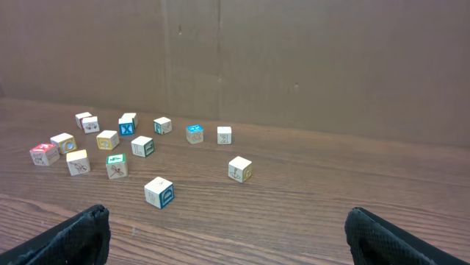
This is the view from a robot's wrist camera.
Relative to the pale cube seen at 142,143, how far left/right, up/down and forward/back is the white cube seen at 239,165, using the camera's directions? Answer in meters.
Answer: 0.187 m to the right, 0.034 m down and 0.061 m back.
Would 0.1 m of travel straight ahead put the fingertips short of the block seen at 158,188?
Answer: Yes.
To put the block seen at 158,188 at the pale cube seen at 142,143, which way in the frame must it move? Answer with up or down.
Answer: Up.
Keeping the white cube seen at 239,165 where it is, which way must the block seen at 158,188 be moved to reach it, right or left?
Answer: Right.
